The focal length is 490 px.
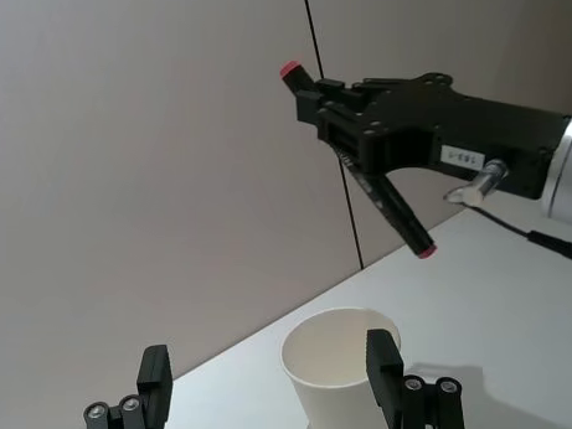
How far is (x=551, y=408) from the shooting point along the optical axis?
0.42 m

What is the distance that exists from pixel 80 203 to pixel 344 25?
34.6 cm

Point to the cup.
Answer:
[335, 384]

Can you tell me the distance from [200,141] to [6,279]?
22.0cm

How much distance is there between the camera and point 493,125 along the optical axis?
0.757 feet

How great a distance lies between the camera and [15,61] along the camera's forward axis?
0.38 metres

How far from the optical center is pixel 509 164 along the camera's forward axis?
225 mm

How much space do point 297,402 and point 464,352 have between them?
0.17 m

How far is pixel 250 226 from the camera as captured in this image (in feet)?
1.78

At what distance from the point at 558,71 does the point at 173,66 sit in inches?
24.78

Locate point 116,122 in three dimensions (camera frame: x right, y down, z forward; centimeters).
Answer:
(-15.7, -8.5, 43.7)

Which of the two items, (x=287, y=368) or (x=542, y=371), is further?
(x=542, y=371)

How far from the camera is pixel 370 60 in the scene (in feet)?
1.90

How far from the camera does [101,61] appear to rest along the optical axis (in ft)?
1.37

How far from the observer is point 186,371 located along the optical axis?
0.54m

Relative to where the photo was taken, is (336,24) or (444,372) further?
(336,24)

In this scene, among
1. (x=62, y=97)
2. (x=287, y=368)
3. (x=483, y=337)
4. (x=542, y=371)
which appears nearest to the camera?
(x=287, y=368)

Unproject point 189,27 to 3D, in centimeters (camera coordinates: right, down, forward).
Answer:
(-9.3, -17.9, 45.4)
